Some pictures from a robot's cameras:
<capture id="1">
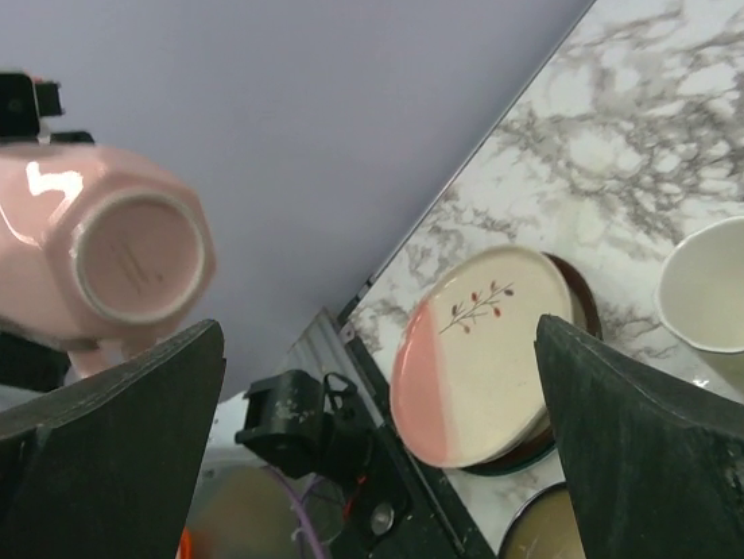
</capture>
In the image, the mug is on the right.
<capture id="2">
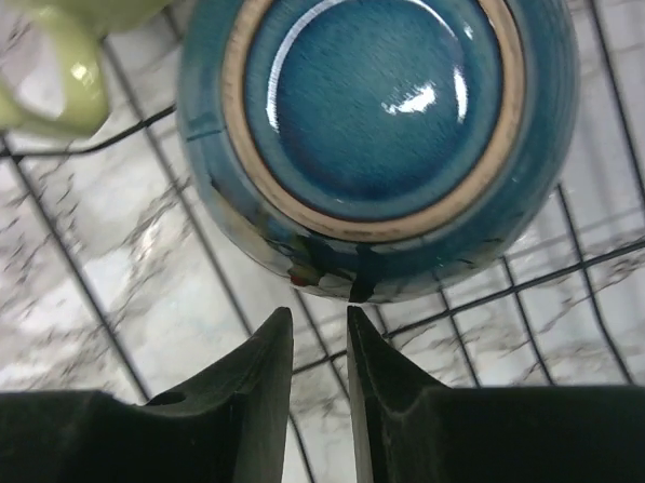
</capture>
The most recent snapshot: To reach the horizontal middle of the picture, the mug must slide right.
